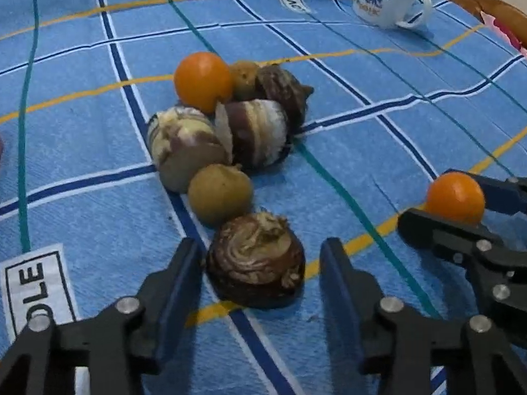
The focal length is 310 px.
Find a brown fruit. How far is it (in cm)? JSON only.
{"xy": [220, 195], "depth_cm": 12.6}
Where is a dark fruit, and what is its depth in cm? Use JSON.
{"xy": [256, 260], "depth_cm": 10.5}
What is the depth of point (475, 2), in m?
1.802
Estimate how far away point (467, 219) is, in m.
0.131
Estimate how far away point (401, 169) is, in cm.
17.8
